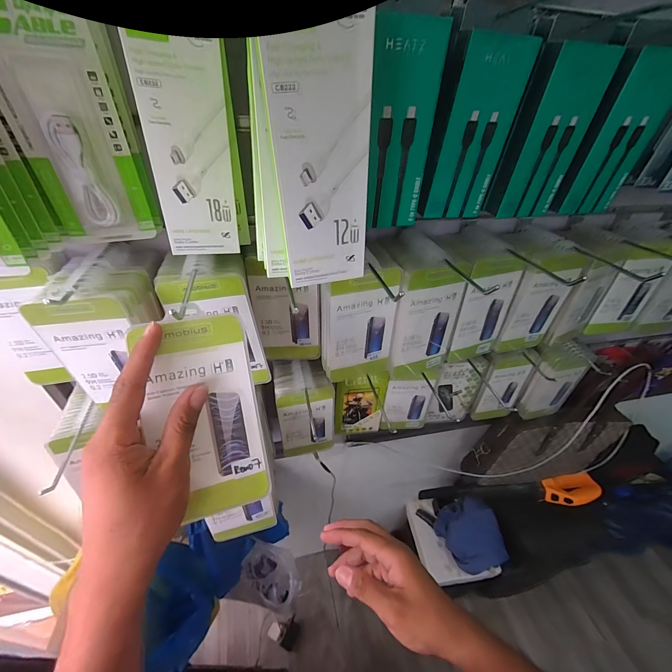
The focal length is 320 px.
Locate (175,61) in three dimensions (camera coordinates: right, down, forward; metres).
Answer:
(-0.118, -0.202, 0.232)

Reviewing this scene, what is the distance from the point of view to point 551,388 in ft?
2.070

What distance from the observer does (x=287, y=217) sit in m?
0.232

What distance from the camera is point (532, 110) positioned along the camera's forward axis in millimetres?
316

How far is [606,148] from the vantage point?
353 millimetres

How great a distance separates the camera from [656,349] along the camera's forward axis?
0.748 m

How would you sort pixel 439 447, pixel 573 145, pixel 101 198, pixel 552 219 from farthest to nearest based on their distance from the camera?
pixel 439 447
pixel 552 219
pixel 573 145
pixel 101 198

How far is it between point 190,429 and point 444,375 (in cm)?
44.4

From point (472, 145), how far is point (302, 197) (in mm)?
211

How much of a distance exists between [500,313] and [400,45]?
350mm

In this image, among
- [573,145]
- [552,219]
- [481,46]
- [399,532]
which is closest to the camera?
[481,46]

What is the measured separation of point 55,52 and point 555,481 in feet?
4.268

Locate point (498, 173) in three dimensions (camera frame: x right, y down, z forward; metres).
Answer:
(0.189, -0.189, 0.367)

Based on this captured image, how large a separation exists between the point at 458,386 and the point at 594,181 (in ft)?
1.178

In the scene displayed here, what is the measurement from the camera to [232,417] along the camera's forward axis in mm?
272

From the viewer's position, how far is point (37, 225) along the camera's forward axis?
0.293 m

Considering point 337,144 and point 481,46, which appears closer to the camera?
point 337,144

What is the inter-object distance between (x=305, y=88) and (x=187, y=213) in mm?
168

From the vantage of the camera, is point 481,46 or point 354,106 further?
point 481,46

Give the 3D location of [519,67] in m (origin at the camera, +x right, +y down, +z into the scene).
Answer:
(0.166, -0.243, 0.285)

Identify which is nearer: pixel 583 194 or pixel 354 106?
pixel 354 106

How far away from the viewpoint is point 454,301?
407 millimetres

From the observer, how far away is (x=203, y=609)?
1.879 feet
